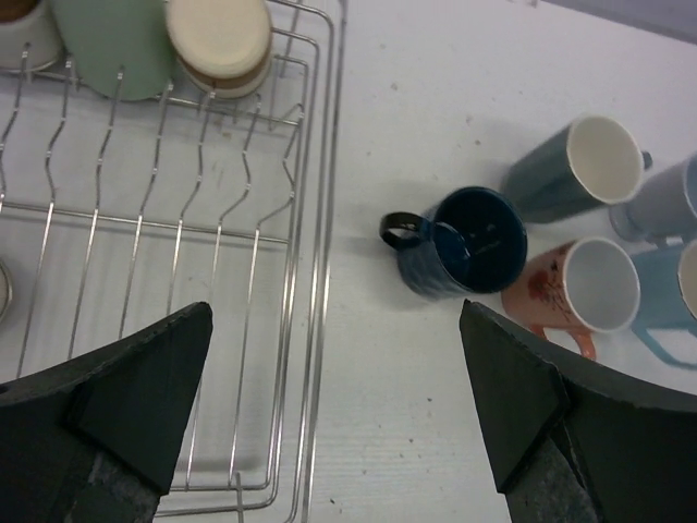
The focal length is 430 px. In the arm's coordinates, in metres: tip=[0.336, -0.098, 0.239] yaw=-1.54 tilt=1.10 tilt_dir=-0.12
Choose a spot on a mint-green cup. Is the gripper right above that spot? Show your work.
Mint-green cup: at (110, 35)
Spot straight below the gripper: (265, 354)
Error right in the image ≈ -0.121 m
Error up in the image ≈ 0.199 m
Image right, in the arm's axes = (cos(yaw), sin(yaw)) = (cos(-1.54), sin(-1.54)) = (0.031, -1.000)
Image up, in the arm's axes = (-sin(yaw), cos(yaw)) = (1.000, 0.031)
Move = error right * image right + error up * image up = -0.121 * (0.031, -1.000) + 0.199 * (1.000, 0.031) = (0.195, 0.127) m
Target = tip + move = (0.336, -0.098) + (0.195, 0.127) = (0.531, 0.029) m
Distance to move = sqrt(0.195^2 + 0.127^2) = 0.233 m
Lined up (within 0.02 m)? 0.233 >= 0.02, so no
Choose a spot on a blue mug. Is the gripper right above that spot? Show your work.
Blue mug: at (461, 250)
Spot straight below the gripper: (265, 354)
Error right in the image ≈ 0.184 m
Error up in the image ≈ 0.102 m
Image right, in the arm's axes = (cos(yaw), sin(yaw)) = (cos(-1.54), sin(-1.54)) = (0.031, -1.000)
Image up, in the arm's axes = (-sin(yaw), cos(yaw)) = (1.000, 0.031)
Move = error right * image right + error up * image up = 0.184 * (0.031, -1.000) + 0.102 * (1.000, 0.031) = (0.108, -0.181) m
Target = tip + move = (0.336, -0.098) + (0.108, -0.181) = (0.444, -0.279) m
Distance to move = sqrt(0.108^2 + (-0.181)^2) = 0.211 m
Lined up (within 0.02 m)? 0.211 >= 0.02, so no
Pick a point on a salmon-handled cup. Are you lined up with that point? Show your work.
Salmon-handled cup: at (579, 289)
Spot straight below the gripper: (265, 354)
Error right in the image ≈ 0.276 m
Error up in the image ≈ 0.059 m
Image right, in the arm's axes = (cos(yaw), sin(yaw)) = (cos(-1.54), sin(-1.54)) = (0.031, -1.000)
Image up, in the arm's axes = (-sin(yaw), cos(yaw)) = (1.000, 0.031)
Move = error right * image right + error up * image up = 0.276 * (0.031, -1.000) + 0.059 * (1.000, 0.031) = (0.068, -0.274) m
Target = tip + move = (0.336, -0.098) + (0.068, -0.274) = (0.404, -0.372) m
Distance to move = sqrt(0.068^2 + (-0.274)^2) = 0.282 m
Lined up (within 0.02 m)? 0.282 >= 0.02, so no
